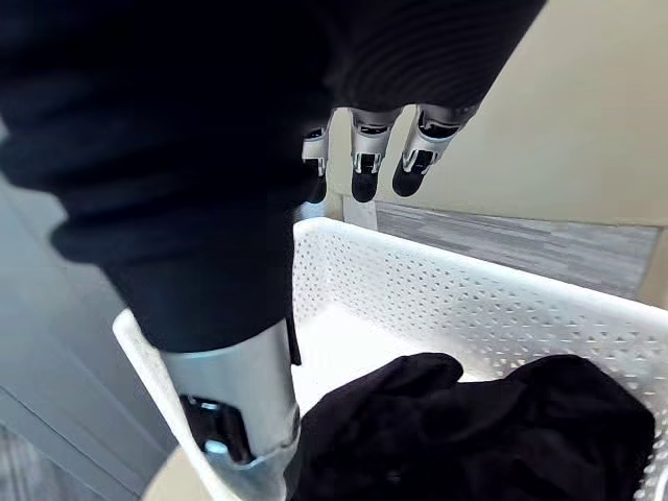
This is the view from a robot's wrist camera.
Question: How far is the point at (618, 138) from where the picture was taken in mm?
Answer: 224 mm

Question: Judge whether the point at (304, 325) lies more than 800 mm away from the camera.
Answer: No

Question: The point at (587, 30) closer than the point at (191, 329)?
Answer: No

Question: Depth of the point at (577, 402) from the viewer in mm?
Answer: 224 mm

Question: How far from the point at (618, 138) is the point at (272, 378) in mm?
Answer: 292 mm

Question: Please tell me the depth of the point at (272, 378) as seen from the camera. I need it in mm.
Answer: 69 mm

